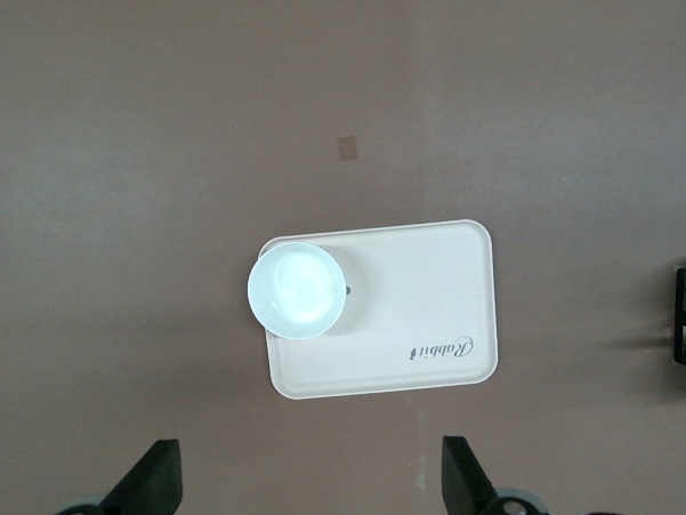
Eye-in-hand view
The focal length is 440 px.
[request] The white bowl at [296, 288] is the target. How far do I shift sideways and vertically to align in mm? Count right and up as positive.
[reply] (-49, 14)
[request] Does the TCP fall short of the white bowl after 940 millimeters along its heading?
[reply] Nope.
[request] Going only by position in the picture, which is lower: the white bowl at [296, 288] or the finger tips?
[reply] The finger tips.
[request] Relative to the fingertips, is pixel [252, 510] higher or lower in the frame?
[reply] Lower.
